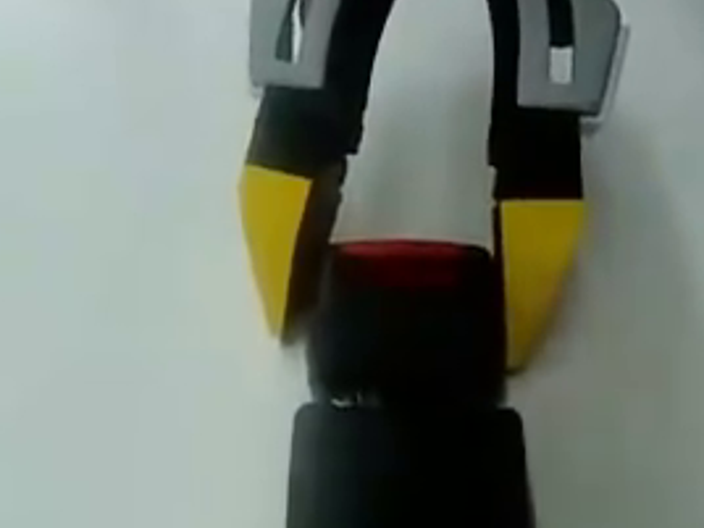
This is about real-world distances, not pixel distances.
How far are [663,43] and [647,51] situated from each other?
0.076 ft

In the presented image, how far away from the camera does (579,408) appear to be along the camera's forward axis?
145 millimetres

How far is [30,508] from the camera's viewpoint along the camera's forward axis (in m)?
0.134

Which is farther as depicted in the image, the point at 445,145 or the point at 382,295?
the point at 445,145

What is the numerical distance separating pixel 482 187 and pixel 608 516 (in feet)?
0.407

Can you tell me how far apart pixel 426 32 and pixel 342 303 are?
0.658 ft

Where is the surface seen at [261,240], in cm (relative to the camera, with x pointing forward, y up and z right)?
(15.2, 0.7, -2.5)

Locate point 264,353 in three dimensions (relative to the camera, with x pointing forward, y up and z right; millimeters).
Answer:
(163, -26, -26)

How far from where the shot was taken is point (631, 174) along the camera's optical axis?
0.207m

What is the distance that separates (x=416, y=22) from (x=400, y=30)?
0.014 m

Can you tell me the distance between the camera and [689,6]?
0.335 m

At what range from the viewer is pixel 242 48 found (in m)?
0.283

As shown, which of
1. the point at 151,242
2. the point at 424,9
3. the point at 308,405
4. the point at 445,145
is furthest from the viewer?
the point at 424,9

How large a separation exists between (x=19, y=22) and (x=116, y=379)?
1.274 feet

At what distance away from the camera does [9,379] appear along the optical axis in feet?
0.531

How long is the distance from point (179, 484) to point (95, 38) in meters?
0.307

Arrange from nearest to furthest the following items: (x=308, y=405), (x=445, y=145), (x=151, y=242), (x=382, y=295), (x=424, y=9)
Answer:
(x=308, y=405) → (x=382, y=295) → (x=151, y=242) → (x=445, y=145) → (x=424, y=9)

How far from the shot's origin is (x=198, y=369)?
16.1cm

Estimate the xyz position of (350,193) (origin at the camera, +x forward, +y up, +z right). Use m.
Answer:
(0.204, 0.026, -0.001)

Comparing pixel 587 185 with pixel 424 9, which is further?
pixel 424 9

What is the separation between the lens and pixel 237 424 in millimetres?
149

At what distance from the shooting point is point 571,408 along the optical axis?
0.145 metres

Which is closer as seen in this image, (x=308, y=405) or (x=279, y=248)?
(x=308, y=405)
